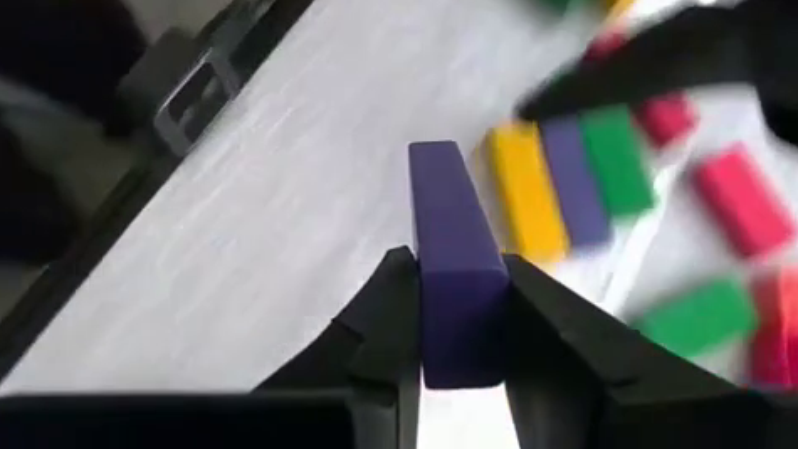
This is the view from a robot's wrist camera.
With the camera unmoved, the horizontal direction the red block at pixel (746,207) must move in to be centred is left.
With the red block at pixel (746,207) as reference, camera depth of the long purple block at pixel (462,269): closer.
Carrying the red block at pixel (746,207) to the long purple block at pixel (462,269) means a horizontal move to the left in the frame.
